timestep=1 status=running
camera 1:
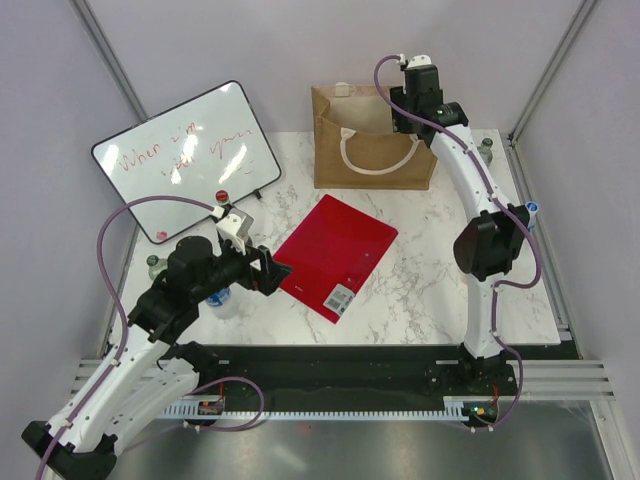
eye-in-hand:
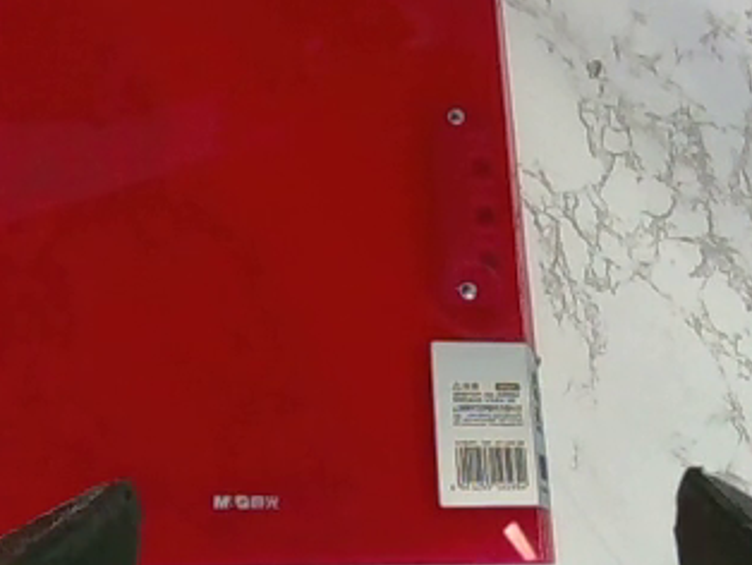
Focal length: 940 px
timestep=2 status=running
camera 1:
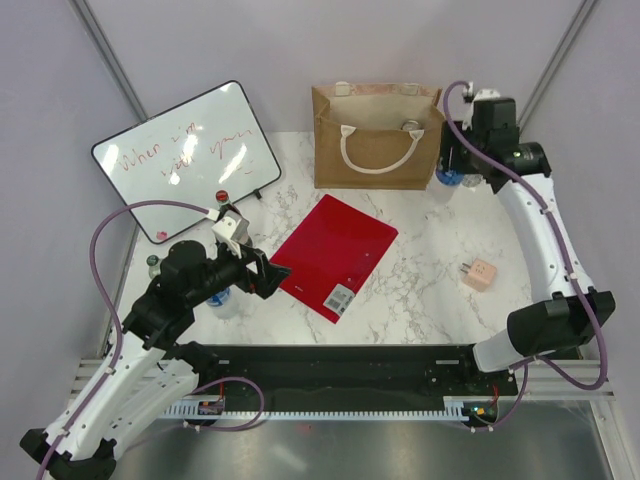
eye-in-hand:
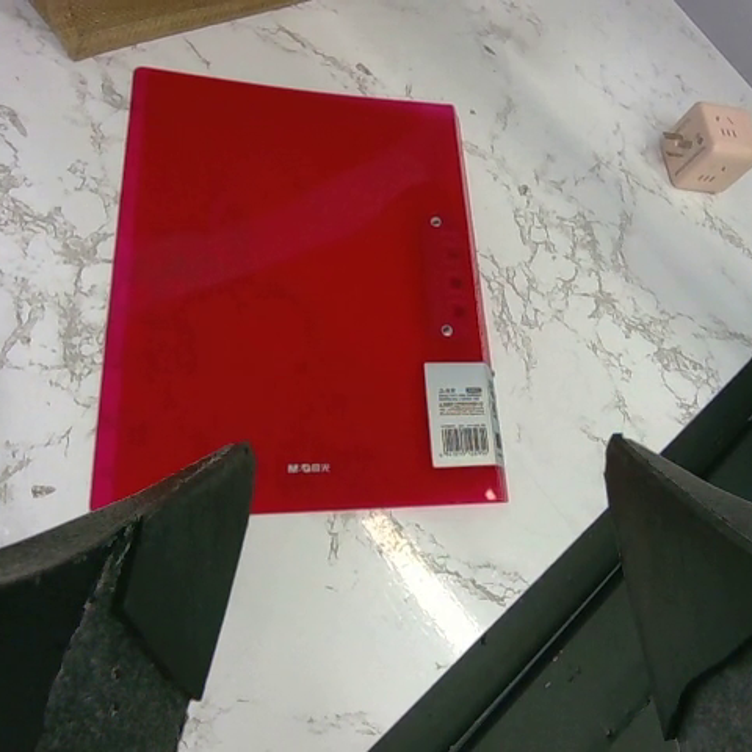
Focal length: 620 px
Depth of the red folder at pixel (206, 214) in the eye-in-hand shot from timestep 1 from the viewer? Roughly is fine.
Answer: About 39 centimetres
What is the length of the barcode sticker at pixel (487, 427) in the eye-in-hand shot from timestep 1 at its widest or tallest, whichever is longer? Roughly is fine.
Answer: About 7 centimetres
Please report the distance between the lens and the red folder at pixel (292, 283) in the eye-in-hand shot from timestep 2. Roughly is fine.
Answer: About 41 centimetres
